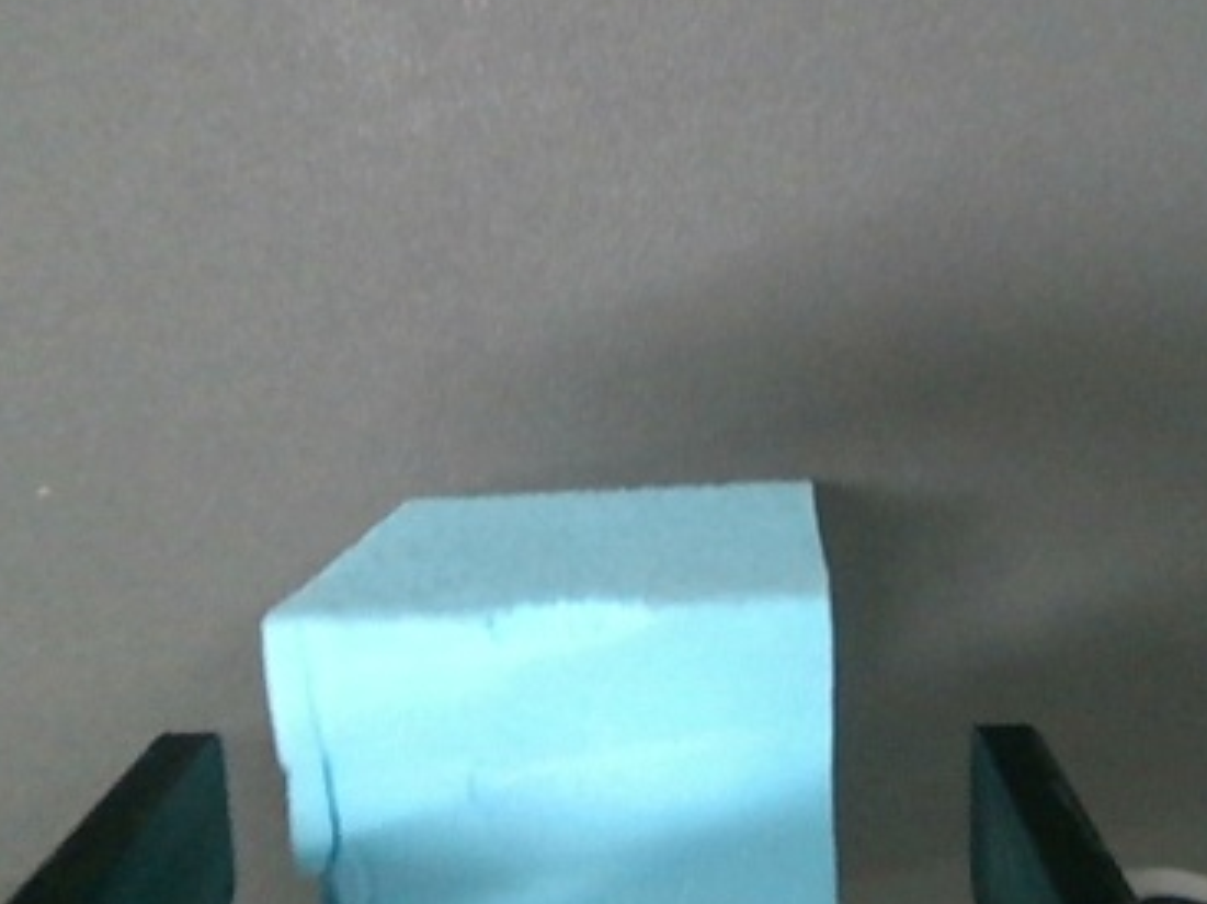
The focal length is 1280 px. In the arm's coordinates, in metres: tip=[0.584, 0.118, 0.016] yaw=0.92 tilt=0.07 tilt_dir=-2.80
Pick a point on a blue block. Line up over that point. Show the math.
Blue block: at (570, 797)
Going straight down, the gripper lands at: (604, 811)
Offset right in the picture: about 0.002 m
Offset up in the picture: about 0.018 m
Picture right, in the arm's axes = (cos(yaw), sin(yaw)) = (cos(0.92), sin(0.92)) = (0.606, 0.796)
Picture up, in the arm's axes = (-sin(yaw), cos(yaw)) = (-0.796, 0.606)
Move = offset right * picture right + offset up * picture up = 0.002 * (0.606, 0.796) + 0.018 * (-0.796, 0.606) = (-0.013, 0.012) m
New position = tip + move = (0.584, 0.118) + (-0.013, 0.012) = (0.571, 0.130) m
Length of the move = sqrt((-0.013)^2 + 0.012^2) = 0.018 m
Lined up before the move (within 0.02 m)? 0.018 < 0.02, so yes
